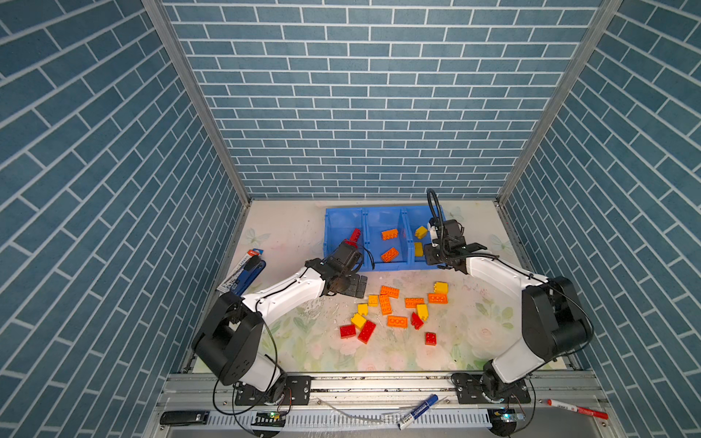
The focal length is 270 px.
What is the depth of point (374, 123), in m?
0.98
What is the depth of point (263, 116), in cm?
96.8
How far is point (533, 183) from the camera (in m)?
1.07
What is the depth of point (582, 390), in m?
0.78
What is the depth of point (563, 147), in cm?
90.1
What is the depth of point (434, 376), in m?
0.79
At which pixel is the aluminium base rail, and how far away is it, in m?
(341, 405), 0.739 m
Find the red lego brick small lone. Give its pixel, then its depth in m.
(430, 338), 0.836 m
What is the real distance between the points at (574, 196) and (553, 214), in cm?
10.9
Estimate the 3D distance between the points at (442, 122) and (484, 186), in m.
0.41
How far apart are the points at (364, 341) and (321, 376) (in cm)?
15.9
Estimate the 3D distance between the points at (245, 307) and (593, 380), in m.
0.99
